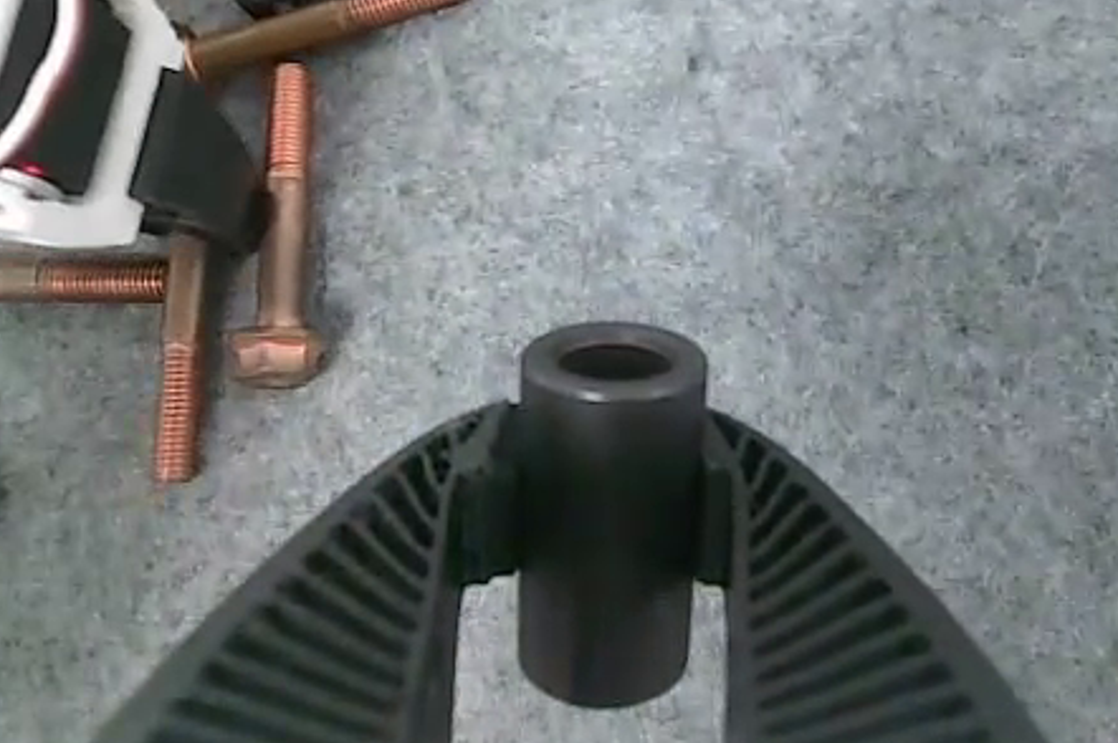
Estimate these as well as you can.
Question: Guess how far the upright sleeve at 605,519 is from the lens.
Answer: Looks like 0.11 meters.

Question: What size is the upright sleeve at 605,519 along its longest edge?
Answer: 0.04 meters or so.

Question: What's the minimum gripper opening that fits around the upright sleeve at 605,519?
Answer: Maybe 0.02 meters.

